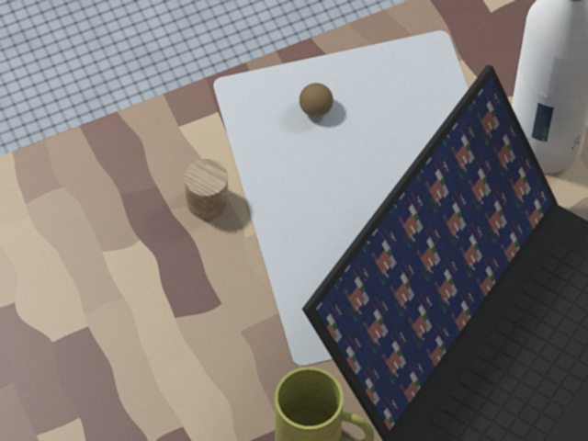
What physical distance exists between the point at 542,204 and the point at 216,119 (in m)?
0.392

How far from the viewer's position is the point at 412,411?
228.1 centimetres

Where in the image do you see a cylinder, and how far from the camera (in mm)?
(207,188), 2370 mm

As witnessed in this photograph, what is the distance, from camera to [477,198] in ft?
7.537

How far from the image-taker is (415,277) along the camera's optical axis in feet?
7.364

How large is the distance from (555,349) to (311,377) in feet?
0.939

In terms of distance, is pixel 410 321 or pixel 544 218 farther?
pixel 544 218

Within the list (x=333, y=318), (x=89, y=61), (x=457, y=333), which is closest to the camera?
(x=333, y=318)

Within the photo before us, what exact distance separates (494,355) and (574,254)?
0.157 meters

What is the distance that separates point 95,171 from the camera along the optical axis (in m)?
2.442

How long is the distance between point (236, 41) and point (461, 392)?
121.6 cm

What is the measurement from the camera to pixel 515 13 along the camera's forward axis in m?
2.555

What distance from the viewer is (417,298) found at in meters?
2.253

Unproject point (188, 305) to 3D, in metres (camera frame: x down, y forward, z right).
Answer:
(0.094, 2.356, -0.116)

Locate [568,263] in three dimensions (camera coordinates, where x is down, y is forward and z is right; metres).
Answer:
(0.047, 2.371, 0.305)

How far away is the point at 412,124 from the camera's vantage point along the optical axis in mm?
2474

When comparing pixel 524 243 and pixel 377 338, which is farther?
pixel 524 243

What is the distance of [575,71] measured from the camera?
7.425 feet

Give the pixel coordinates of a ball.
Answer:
(316,99)
